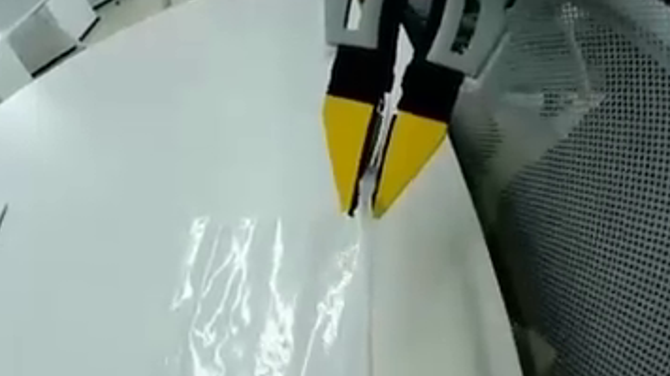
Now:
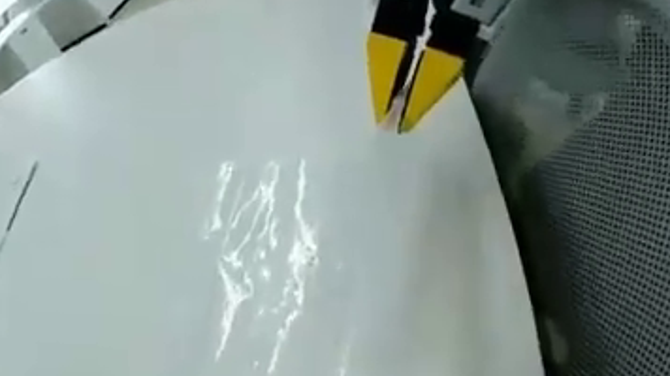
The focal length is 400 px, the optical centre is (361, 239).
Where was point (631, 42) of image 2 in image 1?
[610, 55]
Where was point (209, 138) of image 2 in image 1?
[179, 167]
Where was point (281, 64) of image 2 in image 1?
[248, 87]
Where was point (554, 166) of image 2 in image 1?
[532, 178]
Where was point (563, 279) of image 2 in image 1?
[545, 294]
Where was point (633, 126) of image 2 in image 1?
[609, 137]
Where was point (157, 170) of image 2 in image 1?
[129, 203]
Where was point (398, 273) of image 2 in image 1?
[376, 300]
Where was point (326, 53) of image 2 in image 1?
[293, 73]
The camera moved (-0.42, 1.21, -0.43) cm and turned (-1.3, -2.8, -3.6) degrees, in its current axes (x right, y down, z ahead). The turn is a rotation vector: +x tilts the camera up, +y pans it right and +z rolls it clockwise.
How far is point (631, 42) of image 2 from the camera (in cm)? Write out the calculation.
Match in image 1: (610, 55)
Lens distortion: too large to triangulate
Estimated depth: about 17.3 cm
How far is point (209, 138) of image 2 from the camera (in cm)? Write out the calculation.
Match in image 1: (179, 167)
Lens distortion: too large to triangulate
Estimated depth: about 37.0 cm
